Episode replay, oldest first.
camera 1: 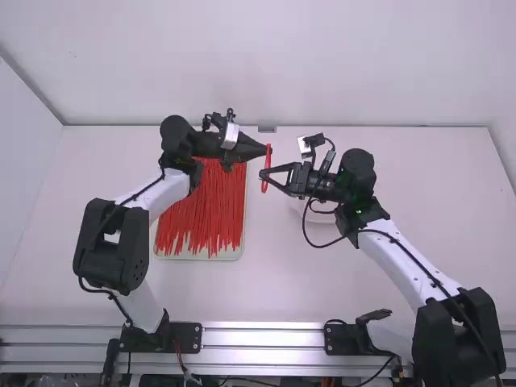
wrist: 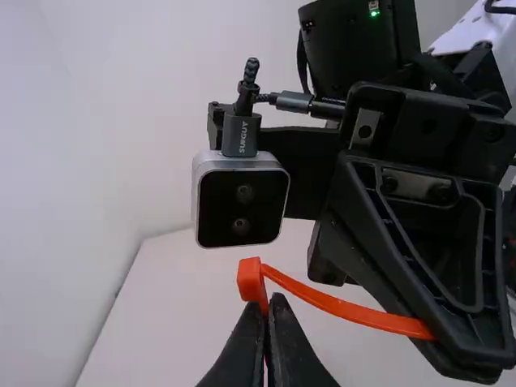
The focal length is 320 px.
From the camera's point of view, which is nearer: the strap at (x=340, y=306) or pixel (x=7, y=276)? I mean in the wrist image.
the strap at (x=340, y=306)
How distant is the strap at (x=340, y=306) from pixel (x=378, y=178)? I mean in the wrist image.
~56 millimetres
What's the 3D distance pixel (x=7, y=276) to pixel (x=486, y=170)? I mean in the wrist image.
~572 millimetres
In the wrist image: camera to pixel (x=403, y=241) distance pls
~102 millimetres
